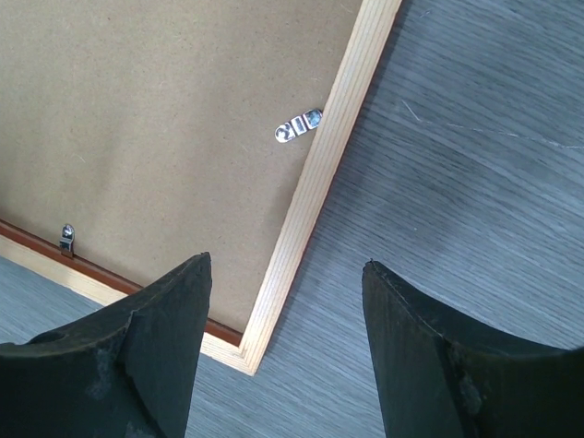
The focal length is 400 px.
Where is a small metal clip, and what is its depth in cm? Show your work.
Location: (67, 233)
Edge pixels: (66, 255), (67, 224)
Size in pixels = √((67 − 66)² + (255 − 224)²) = 31 px
True size ≈ 1.9 cm
Distance = focal length × true size ÷ size in pixels = 400 × 1.9 ÷ 31 = 24.5 cm
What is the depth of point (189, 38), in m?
0.18
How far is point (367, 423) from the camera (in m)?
0.23
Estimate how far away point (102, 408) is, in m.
0.07
